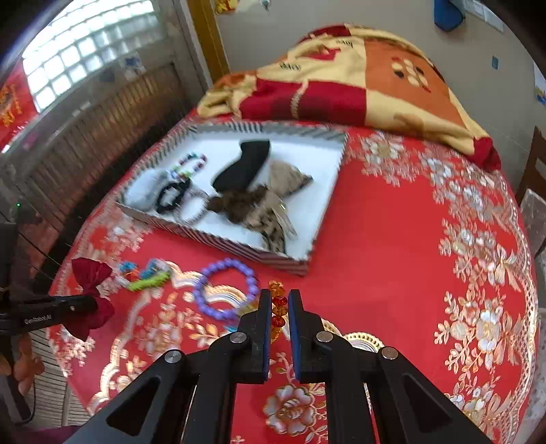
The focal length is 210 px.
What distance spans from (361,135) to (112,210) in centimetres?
50.9

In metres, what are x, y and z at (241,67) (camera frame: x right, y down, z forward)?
(-0.138, -0.718, 0.635)

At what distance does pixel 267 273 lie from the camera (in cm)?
21.2

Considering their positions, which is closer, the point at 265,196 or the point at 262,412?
the point at 262,412

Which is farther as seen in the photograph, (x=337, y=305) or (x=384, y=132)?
(x=384, y=132)

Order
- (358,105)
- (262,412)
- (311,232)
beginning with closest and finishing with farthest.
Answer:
(262,412) → (311,232) → (358,105)

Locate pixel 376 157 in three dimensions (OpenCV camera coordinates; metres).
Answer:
(0.163, -0.136, 0.292)

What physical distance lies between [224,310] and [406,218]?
0.236 m

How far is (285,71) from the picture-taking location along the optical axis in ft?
1.275

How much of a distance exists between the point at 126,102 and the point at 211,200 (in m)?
0.532

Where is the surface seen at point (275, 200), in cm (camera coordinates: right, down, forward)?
(0.0, -4.3, 21.6)

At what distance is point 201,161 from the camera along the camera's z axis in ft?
1.139

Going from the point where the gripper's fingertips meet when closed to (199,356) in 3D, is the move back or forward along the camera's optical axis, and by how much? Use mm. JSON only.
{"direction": "back", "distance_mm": 62}

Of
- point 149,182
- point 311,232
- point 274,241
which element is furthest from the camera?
point 149,182

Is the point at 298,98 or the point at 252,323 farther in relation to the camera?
the point at 298,98

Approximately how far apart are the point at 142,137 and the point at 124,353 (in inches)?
24.39

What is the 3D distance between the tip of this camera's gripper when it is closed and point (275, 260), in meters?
0.065

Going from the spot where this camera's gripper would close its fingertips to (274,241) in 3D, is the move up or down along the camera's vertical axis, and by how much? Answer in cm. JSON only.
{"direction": "up", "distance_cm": 3.7}

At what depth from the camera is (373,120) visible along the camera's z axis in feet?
1.048

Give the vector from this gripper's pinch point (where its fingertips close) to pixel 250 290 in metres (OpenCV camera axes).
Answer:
(-0.025, 0.010, 0.069)

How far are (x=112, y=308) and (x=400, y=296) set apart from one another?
12.54 inches

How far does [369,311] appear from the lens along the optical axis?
176 millimetres

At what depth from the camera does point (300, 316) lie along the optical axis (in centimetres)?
8.7

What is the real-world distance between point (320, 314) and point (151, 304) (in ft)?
0.626

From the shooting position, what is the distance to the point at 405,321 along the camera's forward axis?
162 mm

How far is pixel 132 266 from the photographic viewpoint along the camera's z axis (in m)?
0.241

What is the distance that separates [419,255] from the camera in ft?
0.641
